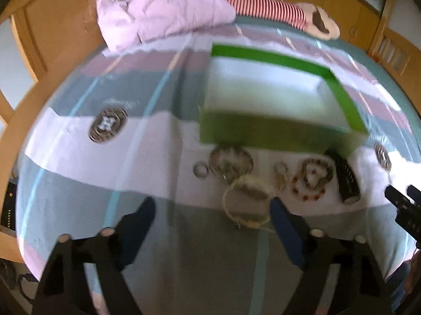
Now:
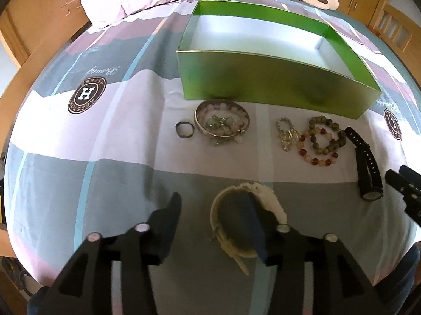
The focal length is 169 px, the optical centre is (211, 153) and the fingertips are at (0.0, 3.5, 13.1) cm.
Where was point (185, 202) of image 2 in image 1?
[201, 230]
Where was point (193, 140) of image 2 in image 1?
[207, 180]
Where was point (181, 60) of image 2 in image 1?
[201, 116]
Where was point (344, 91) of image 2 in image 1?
[334, 137]
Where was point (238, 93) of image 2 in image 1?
[245, 140]
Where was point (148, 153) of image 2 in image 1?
[170, 189]
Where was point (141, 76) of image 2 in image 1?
[161, 117]
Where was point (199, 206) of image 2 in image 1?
[212, 234]
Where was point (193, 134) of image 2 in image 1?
[207, 174]
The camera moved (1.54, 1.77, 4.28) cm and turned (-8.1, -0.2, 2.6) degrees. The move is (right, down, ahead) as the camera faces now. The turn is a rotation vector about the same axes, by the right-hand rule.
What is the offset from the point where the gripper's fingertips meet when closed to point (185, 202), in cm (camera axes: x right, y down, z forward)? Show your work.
Match in image 1: (201, 230)
Lens distortion: small
With the camera's turn undone = (201, 230) rotated by (8.1, 0.2, -2.6) degrees = (205, 203)
Shift in x = 205 - 185 = 20 px
Pixels from centre = 205 - 211 = -6 px
Depth = (focal length * move right - pixels from centre * move ahead) / shift = (169 * 1.54 - (-6) * 4.28) / 20 = (260.26 - (-25.68)) / 20 = 285.94 / 20 = 14.3 cm
Right of the camera: about -2.2 cm
Down from the camera: about 4.4 cm
Offset = (right, down, depth) - fingertips = (-2.2, 4.4, 14.3) - (0.0, 3.5, 13.1) = (-2.2, 0.9, 1.2) cm
Between the fingers? maybe
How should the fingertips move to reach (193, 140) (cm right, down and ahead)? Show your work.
Match in image 1: (207, 180)
Lens distortion: small
With the camera's turn undone = (207, 180) rotated by (8.1, 0.2, -2.6) degrees = (208, 156)
Shift in y = 156 - 140 = 16 px
Pixels from centre = 156 - 153 = 3 px
Depth = (focal length * move down - pixels from centre * move ahead) / shift = (169 * 1.77 - 3 * 4.28) / 16 = (299.13 - 12.84) / 16 = 286.29 / 16 = 17.9 cm
Right of the camera = (x - centre x) * depth / focal length = (193 - 211) * 17.9 / 169 = -1.9 cm
Down from the camera = (y - centre y) * depth / focal length = (140 - 153) * 17.9 / 169 = -1.4 cm
Offset = (right, down, depth) - fingertips = (-1.9, -1.4, 17.9) - (0.0, 3.5, 13.1) = (-1.9, -4.9, 4.8) cm
Between the fingers? no
